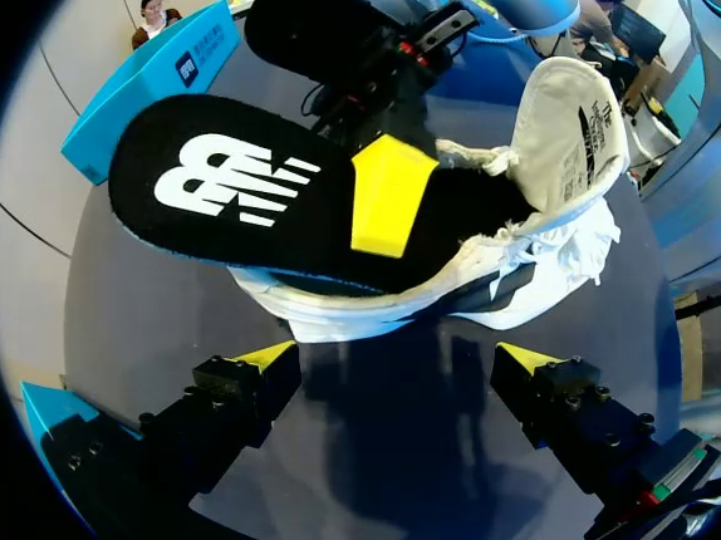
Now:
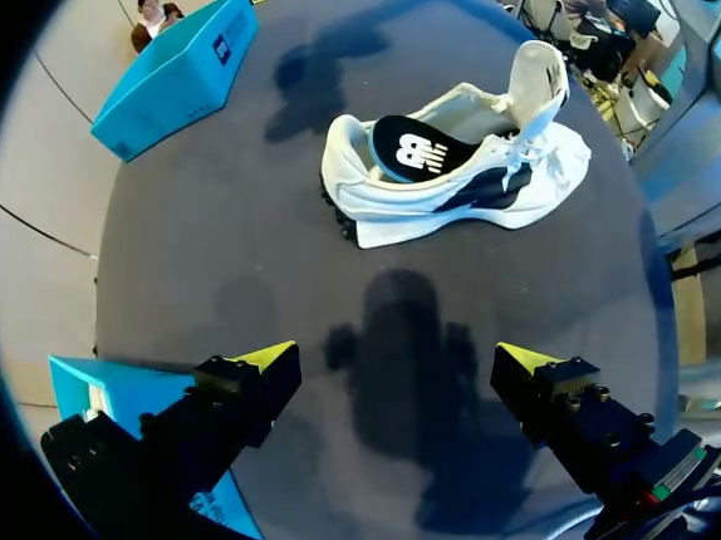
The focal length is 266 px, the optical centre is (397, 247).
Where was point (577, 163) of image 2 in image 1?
[597, 245]
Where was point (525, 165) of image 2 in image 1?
[527, 264]
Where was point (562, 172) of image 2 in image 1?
[577, 258]
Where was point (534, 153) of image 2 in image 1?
[544, 249]
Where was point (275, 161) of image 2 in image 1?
hidden
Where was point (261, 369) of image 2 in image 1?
on the gripper
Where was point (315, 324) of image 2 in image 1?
hidden
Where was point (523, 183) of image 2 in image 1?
[520, 283]
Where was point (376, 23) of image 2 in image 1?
hidden
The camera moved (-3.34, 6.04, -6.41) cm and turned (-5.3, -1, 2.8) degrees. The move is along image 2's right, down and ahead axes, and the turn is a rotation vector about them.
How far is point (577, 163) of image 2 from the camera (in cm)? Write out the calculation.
In image 1: (597, 245)
Lens distortion: too large to triangulate
Depth by eye ≈ 20.3 cm
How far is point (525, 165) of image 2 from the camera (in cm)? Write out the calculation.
In image 1: (527, 264)
Lens distortion: too large to triangulate
Depth by eye ≈ 19.8 cm
